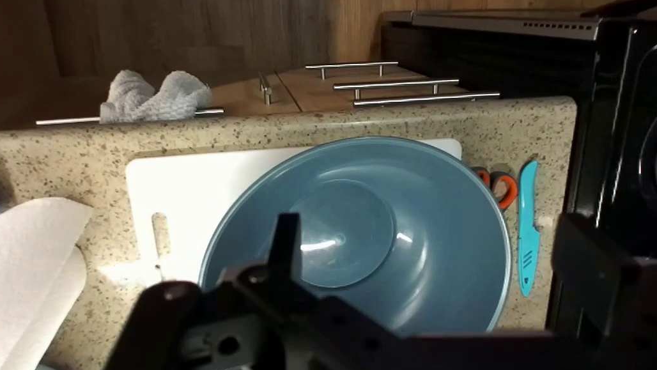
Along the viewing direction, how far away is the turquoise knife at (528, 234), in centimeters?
59.8
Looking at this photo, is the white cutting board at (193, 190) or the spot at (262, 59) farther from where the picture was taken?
spot at (262, 59)
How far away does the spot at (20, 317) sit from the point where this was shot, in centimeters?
33.3
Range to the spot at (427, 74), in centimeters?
100.6
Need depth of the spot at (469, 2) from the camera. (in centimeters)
131.9
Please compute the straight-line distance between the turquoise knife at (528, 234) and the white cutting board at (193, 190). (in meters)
0.418
